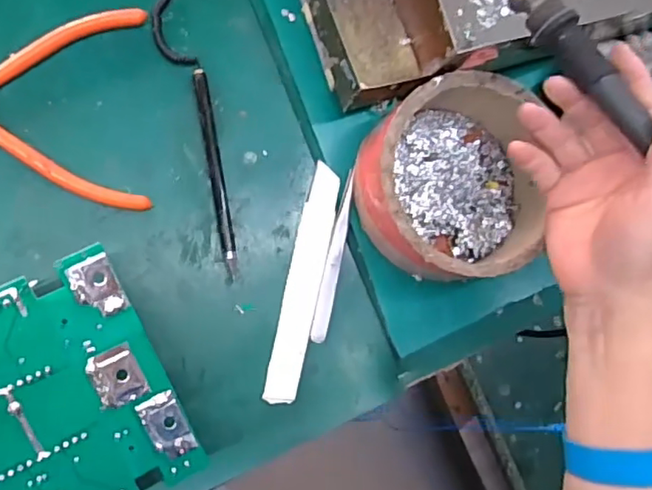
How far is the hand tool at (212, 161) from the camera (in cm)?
38.0
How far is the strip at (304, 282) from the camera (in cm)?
38.5
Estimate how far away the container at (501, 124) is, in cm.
37.6
